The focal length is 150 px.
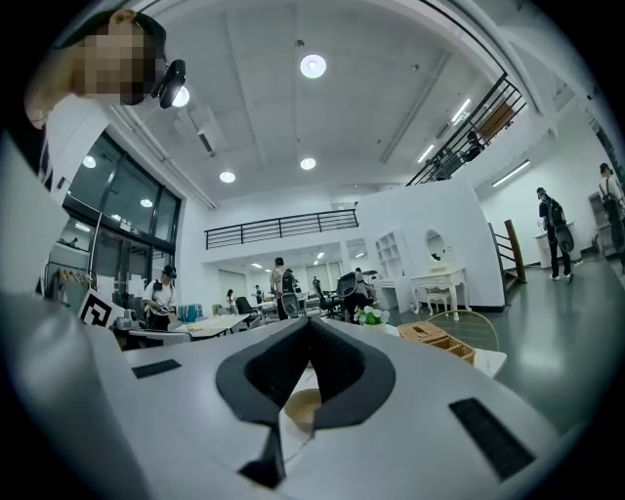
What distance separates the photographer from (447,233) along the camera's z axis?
2.014 m

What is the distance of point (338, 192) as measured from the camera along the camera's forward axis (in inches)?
237.41

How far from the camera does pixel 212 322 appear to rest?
1.486 m

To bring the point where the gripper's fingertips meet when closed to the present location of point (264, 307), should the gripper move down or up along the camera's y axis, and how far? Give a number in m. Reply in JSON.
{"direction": "down", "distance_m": 1.423}

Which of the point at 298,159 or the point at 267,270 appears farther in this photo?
the point at 267,270

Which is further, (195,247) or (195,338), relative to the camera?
(195,247)

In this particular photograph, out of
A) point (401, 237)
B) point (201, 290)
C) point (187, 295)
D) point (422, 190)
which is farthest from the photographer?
point (201, 290)

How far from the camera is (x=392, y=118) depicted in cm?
367.4

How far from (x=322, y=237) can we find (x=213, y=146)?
4.543 metres

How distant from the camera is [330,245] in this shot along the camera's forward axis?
209.53 inches

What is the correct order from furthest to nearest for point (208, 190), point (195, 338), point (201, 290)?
point (208, 190), point (201, 290), point (195, 338)

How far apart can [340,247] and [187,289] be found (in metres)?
5.366

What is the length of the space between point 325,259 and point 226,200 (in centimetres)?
492.9

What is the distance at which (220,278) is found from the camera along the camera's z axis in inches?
214.17

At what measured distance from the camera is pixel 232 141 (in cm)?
383.3

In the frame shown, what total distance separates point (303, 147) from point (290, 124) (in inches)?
38.93

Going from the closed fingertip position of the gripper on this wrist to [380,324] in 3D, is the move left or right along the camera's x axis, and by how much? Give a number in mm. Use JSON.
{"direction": "right", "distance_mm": 346}

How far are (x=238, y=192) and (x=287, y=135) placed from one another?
9.995ft

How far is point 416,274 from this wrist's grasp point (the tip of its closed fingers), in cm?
354.9

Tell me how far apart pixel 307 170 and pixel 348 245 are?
135.60 inches

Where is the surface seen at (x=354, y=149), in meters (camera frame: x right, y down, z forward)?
(1.689, -3.766, 4.976)

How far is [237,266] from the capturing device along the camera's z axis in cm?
570.4

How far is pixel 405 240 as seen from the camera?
303.6 cm

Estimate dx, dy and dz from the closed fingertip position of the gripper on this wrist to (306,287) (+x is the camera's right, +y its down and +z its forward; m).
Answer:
(-0.198, 1.522, 5.441)

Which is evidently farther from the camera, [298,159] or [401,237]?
[298,159]

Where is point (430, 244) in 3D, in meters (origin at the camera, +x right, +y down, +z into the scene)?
(2.326, -0.044, 2.422)

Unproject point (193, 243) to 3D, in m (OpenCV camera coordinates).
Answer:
(-4.186, -0.114, 4.419)
